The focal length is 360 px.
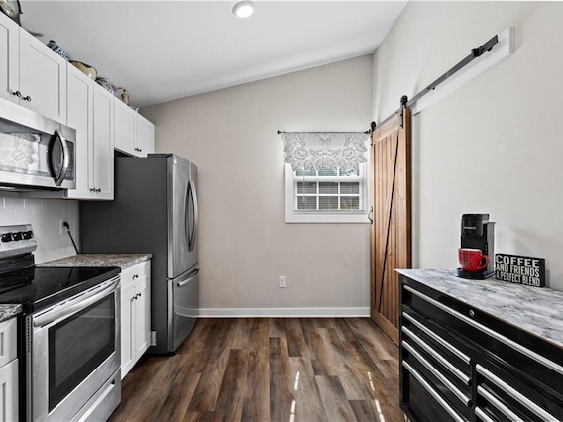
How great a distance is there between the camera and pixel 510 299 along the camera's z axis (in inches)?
56.2

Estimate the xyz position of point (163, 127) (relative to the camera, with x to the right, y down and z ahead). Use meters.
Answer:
(-1.40, -0.99, 4.13)

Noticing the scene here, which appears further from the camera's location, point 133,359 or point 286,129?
point 286,129

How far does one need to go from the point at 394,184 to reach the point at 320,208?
1.07 m

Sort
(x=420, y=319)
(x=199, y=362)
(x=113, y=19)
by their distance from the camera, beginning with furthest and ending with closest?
(x=199, y=362), (x=113, y=19), (x=420, y=319)

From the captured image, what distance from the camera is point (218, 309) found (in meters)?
4.13

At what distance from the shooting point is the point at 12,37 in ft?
5.90

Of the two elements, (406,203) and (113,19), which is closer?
(113,19)

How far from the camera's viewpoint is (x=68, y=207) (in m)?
2.87

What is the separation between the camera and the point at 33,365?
1.42 meters

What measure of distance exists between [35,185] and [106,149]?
1.06 meters

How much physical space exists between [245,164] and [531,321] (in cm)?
336

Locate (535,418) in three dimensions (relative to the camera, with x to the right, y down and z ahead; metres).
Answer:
(0.75, 0.61, 1.07)

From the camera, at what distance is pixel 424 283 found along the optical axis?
175cm

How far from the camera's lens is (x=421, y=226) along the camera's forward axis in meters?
2.90

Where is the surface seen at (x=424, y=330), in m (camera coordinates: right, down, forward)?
(0.70, 0.58, 1.76)

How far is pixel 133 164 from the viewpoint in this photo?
3.04 m

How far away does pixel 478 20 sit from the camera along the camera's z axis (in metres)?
2.14

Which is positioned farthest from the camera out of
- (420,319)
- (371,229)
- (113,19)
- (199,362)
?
(371,229)

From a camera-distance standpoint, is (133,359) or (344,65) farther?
(344,65)

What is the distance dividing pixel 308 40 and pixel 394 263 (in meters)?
2.26

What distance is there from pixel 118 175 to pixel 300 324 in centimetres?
241

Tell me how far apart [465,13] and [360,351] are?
8.77 feet
